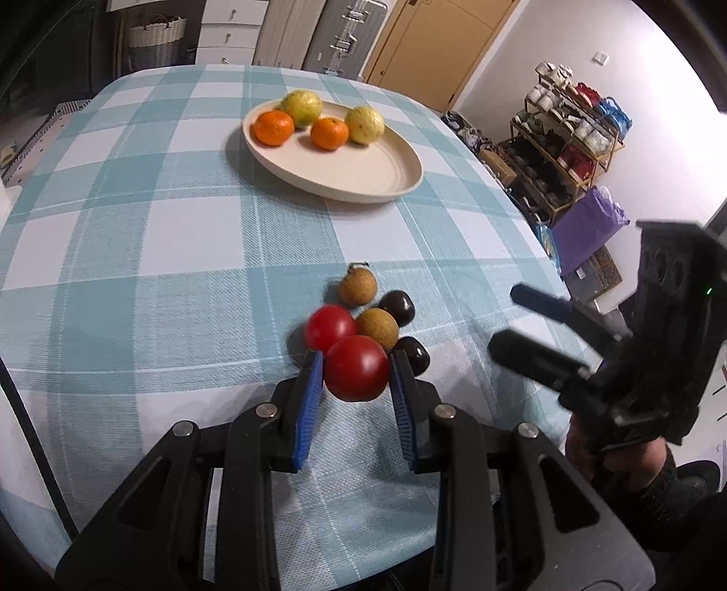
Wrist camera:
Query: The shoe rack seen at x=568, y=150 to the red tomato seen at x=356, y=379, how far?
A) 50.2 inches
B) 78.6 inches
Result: B)
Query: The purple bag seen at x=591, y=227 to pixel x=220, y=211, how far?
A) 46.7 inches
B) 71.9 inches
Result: B)
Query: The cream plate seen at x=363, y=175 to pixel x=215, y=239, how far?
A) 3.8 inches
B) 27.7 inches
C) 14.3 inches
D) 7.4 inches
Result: D)
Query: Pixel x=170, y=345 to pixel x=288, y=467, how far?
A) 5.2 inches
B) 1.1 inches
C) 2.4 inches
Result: A)
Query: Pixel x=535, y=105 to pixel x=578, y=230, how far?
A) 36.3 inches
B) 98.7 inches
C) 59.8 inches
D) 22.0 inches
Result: A)
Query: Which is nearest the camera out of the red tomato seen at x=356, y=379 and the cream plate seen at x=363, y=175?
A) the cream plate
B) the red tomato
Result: B)
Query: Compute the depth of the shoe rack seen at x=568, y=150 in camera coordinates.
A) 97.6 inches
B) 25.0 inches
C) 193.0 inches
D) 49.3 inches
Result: D)
